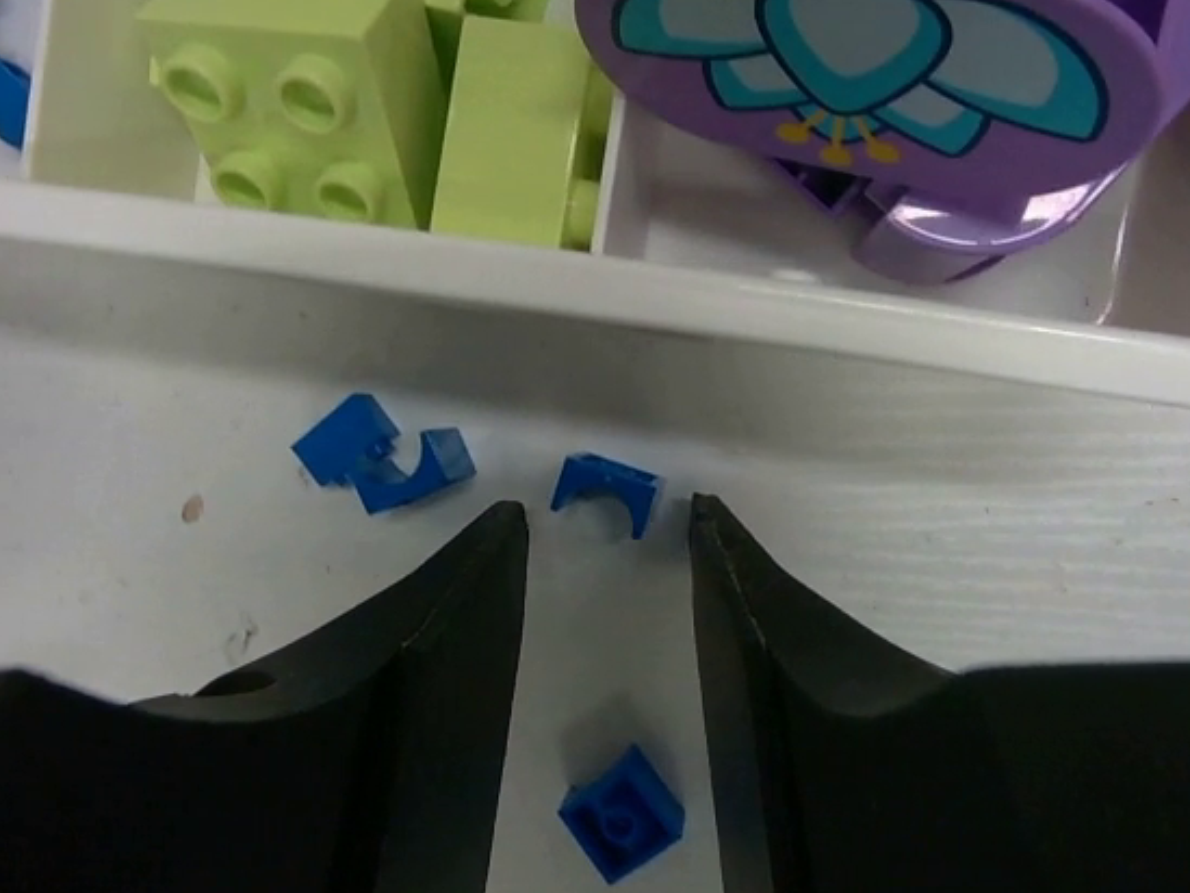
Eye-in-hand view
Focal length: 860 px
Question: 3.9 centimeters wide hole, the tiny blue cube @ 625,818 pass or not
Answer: Yes

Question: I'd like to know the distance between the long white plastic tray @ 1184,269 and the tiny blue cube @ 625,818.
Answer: 125 millimeters

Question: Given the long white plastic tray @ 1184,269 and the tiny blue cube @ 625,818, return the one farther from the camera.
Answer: The tiny blue cube

